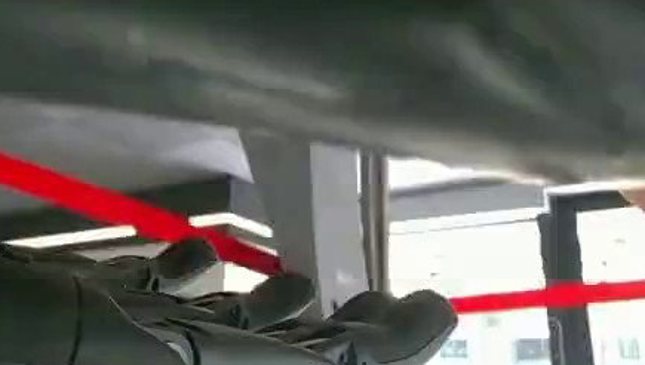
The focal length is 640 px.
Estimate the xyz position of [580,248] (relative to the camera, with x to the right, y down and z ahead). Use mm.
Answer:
(1234, 313, 3178)

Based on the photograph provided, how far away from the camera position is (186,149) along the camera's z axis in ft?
9.44

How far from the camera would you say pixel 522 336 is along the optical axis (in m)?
3.13

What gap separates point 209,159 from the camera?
3.01m

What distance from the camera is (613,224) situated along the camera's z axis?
124.55 inches

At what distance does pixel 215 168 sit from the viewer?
312.0cm

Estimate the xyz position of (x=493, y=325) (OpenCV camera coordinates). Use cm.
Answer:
(81.8, 68.8, 320.2)

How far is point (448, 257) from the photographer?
11.171 feet

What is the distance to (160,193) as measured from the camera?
334.6cm

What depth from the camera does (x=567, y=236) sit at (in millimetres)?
3205

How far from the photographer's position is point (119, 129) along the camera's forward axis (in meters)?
2.69
